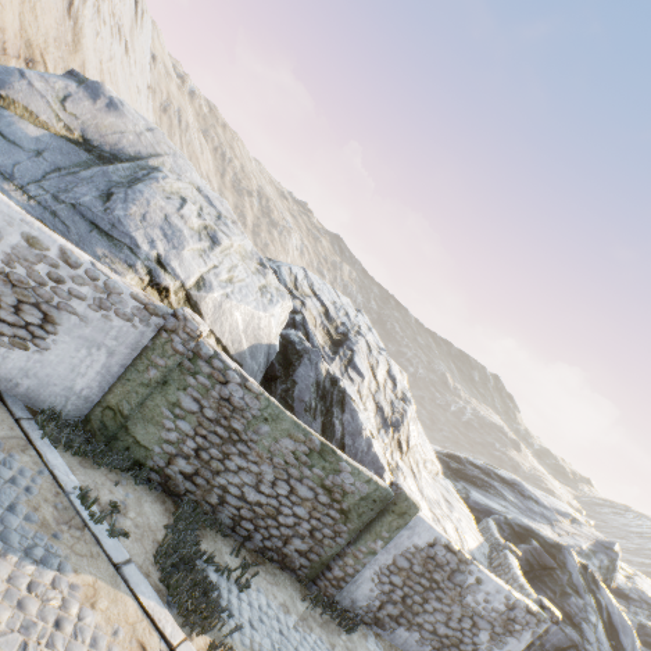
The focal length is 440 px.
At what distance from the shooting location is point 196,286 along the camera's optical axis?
32.4 ft

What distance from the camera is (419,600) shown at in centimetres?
1081

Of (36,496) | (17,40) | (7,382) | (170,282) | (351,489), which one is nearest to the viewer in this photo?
(36,496)

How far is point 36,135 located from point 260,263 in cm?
665

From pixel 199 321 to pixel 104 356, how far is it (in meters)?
1.88

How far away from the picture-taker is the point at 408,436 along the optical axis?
754 inches

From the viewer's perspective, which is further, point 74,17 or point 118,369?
point 74,17

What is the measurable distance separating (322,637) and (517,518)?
18.5 metres

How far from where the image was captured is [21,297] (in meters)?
7.11

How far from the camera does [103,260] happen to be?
830 centimetres

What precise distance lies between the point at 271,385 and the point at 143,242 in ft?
17.6

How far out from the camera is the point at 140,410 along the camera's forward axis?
836cm

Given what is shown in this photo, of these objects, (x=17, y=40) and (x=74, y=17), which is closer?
(x=17, y=40)

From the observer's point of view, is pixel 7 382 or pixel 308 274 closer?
pixel 7 382

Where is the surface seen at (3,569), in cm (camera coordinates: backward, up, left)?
(-489, -299, 394)

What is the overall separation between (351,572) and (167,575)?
479cm

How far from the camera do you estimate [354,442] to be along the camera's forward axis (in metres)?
12.2

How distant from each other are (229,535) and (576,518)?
27.8 m

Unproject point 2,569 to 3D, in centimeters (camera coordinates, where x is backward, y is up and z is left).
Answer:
(-488, -299, 395)

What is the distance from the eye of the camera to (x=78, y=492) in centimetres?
684

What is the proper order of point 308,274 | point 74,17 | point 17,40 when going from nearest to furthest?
point 308,274 < point 17,40 < point 74,17

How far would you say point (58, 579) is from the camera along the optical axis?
211 inches

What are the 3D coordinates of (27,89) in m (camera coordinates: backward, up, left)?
(-10.37, 5.59, 7.14)
